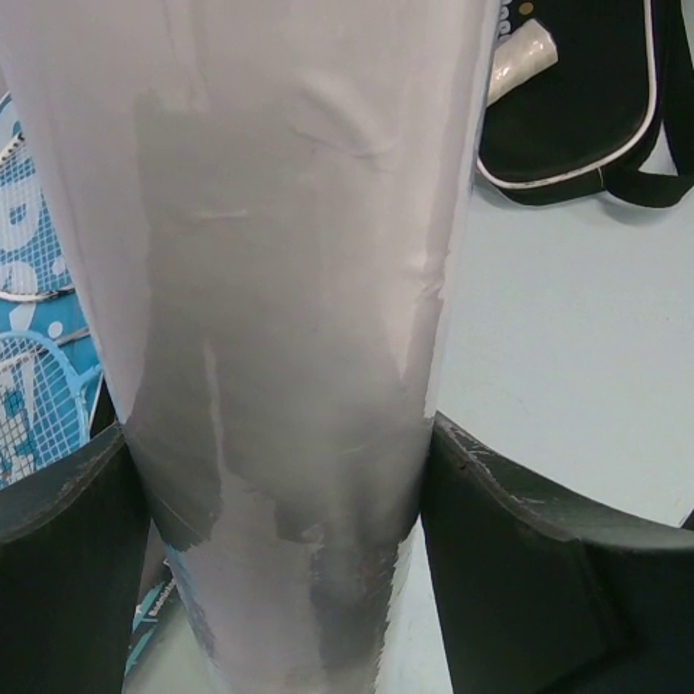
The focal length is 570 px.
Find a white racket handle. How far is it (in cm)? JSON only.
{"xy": [531, 51], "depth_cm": 33.7}
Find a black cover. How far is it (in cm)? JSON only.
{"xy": [579, 112], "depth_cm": 33.3}
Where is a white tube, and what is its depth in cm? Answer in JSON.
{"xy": [255, 162], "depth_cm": 6.7}
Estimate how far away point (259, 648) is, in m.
0.139
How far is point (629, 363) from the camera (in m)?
0.315
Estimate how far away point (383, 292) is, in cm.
8.3
